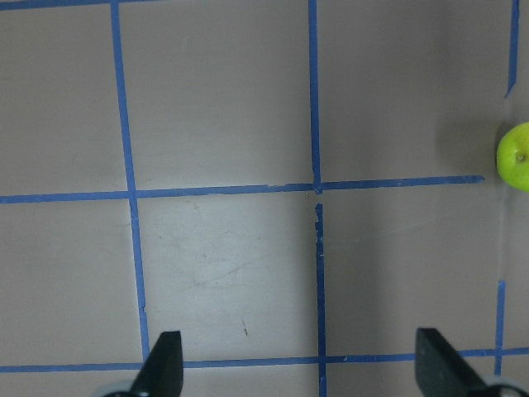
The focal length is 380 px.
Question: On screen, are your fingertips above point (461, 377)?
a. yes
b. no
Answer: a

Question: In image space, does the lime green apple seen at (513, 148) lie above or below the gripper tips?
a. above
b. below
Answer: a

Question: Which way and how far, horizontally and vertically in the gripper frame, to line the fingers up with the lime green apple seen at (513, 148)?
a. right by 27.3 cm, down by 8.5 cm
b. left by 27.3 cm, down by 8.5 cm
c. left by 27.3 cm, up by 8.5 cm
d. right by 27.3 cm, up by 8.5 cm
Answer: d

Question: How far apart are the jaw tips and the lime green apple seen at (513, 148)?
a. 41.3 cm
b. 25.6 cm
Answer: a

